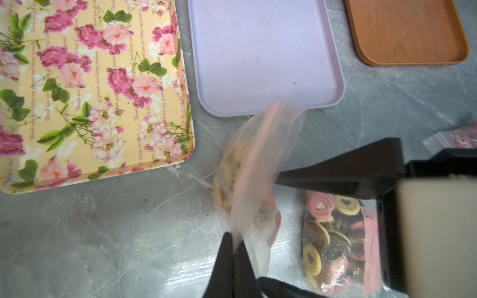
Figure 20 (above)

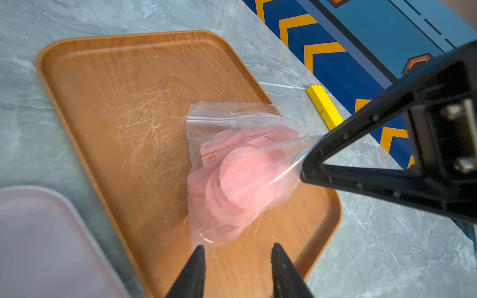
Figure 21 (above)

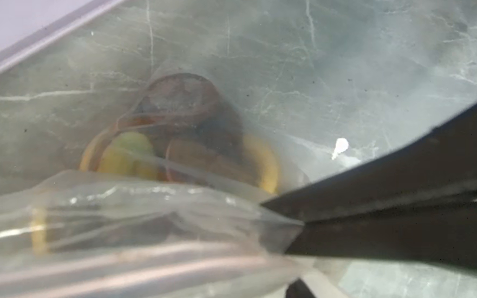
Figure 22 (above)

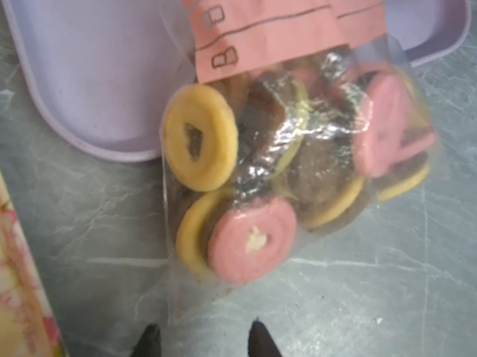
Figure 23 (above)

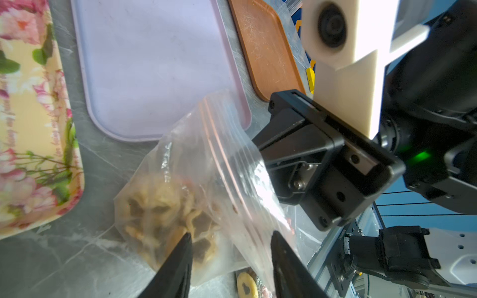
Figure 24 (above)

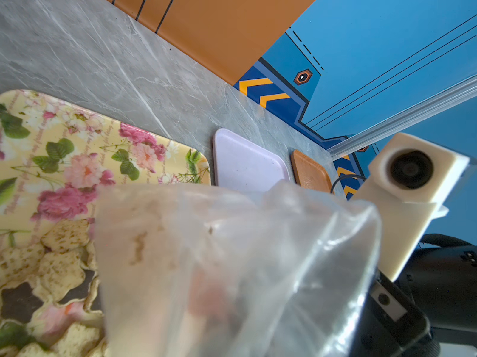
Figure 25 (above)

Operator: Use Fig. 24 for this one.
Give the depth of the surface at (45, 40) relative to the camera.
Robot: ~149 mm.
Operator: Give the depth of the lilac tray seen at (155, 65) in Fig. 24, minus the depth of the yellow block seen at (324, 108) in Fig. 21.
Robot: -96 mm.
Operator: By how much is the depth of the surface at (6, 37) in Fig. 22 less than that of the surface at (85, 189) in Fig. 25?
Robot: 47 mm.
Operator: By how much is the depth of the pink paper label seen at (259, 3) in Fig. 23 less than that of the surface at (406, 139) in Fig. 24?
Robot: 61 mm.
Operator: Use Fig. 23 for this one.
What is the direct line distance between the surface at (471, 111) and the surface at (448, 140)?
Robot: ~25 mm.
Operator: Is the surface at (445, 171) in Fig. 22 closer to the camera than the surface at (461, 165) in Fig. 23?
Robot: Yes.
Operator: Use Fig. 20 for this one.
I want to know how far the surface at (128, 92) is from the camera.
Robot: ~219 mm.
